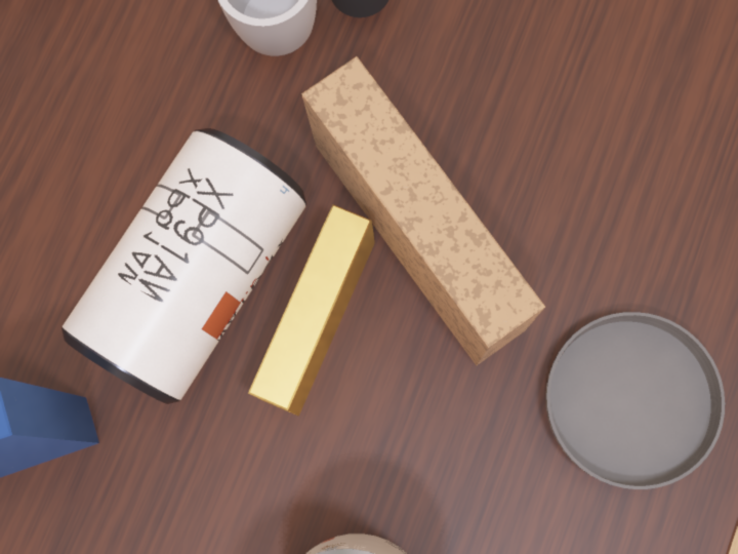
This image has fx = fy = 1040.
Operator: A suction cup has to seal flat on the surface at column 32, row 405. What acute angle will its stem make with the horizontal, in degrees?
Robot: 0 degrees
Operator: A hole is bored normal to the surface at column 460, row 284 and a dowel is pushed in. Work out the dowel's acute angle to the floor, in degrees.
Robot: 90 degrees
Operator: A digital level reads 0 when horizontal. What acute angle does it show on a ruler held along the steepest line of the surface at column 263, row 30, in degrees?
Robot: 89 degrees
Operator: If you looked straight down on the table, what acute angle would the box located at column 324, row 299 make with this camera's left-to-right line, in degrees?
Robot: 67 degrees
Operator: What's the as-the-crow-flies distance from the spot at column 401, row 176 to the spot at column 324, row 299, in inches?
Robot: 3 inches
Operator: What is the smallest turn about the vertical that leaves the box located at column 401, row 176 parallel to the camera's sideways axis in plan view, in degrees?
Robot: 55 degrees
